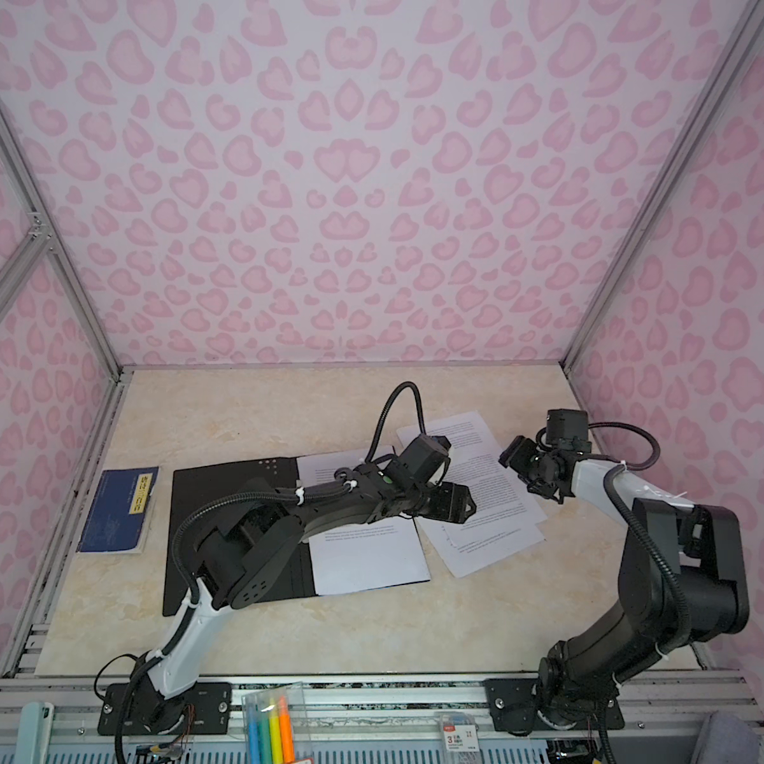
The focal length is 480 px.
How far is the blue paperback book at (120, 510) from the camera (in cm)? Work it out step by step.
Edge pixels: (106, 551), (134, 468)
True size ≈ 17.6 cm
Size in the image = √((134 - 106)² + (551 - 468)²) = 88 px
Depth = focal length × true size / size in the image = 480 × 17.6 / 88 = 96.0 cm
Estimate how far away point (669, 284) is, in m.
0.93
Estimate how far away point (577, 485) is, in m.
0.68
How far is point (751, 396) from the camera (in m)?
0.76
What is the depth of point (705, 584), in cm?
47.1
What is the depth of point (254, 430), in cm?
111.0
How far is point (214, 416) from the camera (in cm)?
113.6
